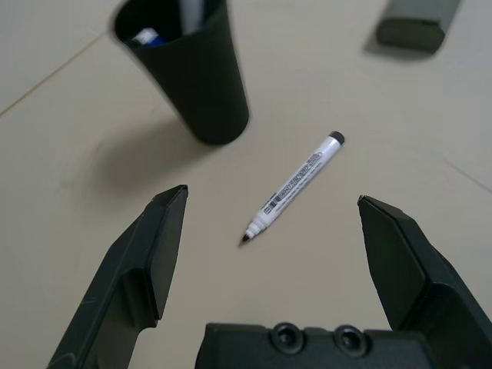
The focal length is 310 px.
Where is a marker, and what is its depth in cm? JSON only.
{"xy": [282, 197], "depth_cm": 22.9}
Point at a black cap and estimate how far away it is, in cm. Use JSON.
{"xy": [335, 134], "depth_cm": 24.9}
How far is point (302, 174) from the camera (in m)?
0.23
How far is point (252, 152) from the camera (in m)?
0.27
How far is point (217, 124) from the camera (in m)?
0.26
